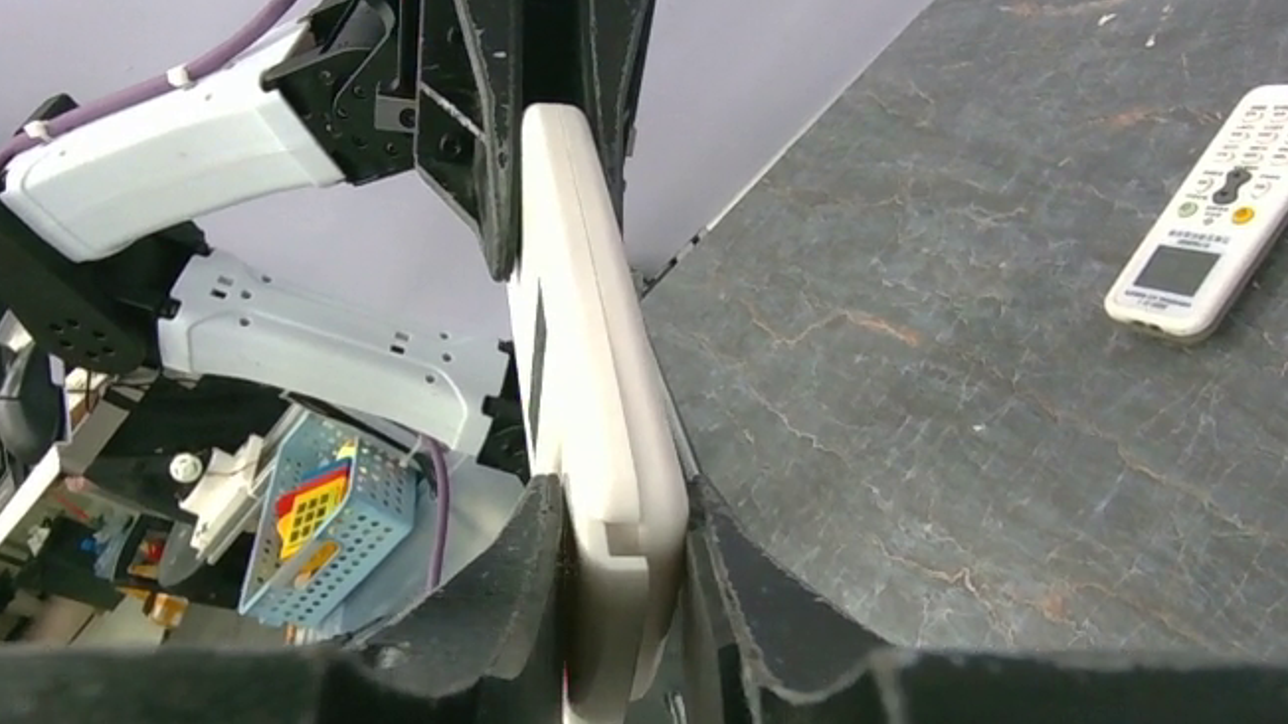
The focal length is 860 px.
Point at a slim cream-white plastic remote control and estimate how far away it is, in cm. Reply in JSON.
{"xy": [1199, 254], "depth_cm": 37.7}
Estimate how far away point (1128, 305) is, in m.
0.391
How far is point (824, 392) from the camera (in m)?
0.545
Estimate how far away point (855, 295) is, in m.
0.571
